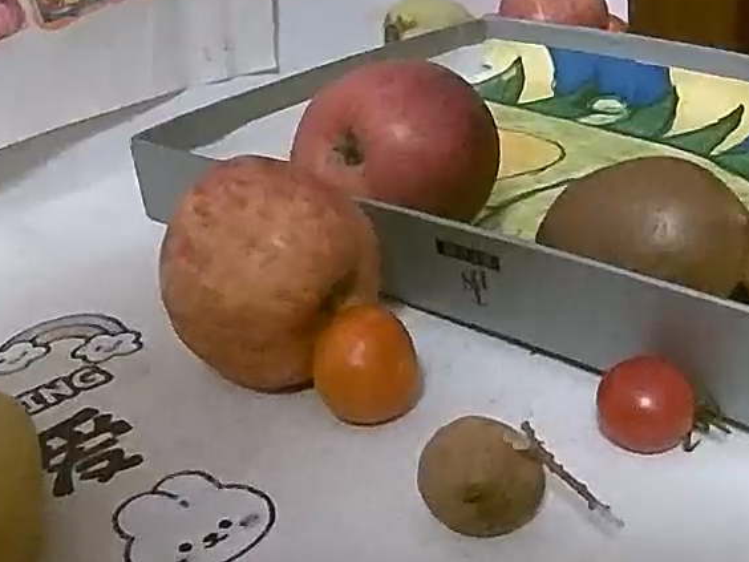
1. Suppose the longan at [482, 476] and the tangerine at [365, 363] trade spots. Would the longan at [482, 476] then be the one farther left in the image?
yes
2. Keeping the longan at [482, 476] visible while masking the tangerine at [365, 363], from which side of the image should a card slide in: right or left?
left
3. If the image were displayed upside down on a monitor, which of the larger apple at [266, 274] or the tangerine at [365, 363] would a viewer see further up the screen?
the tangerine
